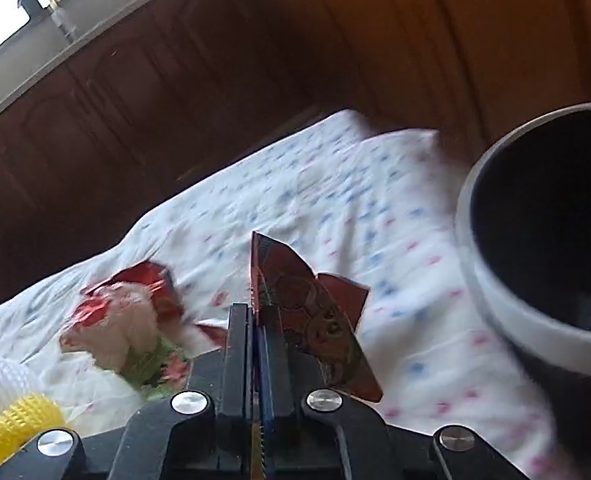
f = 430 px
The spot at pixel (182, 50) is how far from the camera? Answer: roughly 140.9 centimeters
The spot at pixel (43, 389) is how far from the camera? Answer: roughly 36.2 centimeters
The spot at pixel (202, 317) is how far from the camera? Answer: roughly 34.3 centimeters
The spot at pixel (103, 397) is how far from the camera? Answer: roughly 32.0 centimeters
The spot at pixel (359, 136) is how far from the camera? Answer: roughly 57.5 centimeters
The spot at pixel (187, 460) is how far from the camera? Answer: roughly 7.0 centimeters
